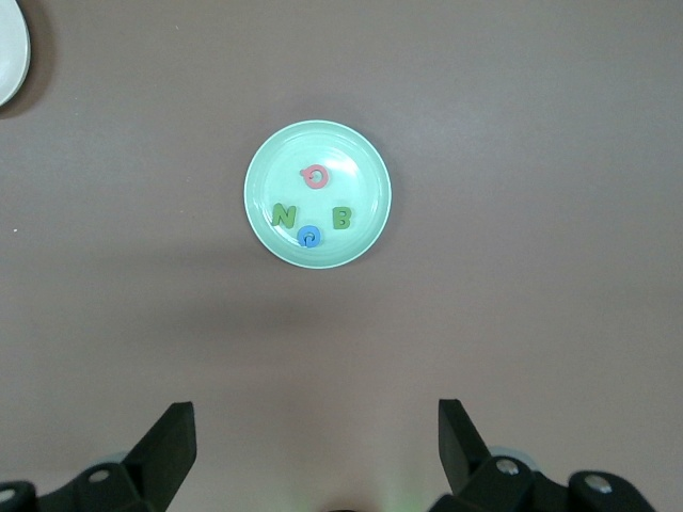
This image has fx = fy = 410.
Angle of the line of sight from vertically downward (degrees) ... 10
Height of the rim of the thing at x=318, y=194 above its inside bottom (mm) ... 20
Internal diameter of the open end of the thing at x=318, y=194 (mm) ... 186
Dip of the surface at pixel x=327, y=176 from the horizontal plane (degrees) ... 1
